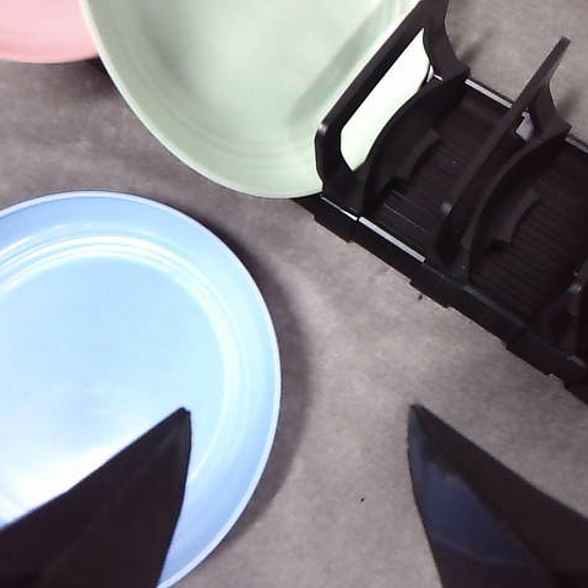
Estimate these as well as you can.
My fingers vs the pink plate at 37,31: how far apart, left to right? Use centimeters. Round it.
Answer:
left by 13
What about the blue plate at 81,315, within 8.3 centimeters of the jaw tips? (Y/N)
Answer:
N
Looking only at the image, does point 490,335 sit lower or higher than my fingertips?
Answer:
higher
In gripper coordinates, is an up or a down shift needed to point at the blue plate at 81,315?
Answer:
down
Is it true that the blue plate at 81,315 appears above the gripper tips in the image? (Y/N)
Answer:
Y
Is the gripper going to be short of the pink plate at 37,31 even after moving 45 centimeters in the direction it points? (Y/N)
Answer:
N
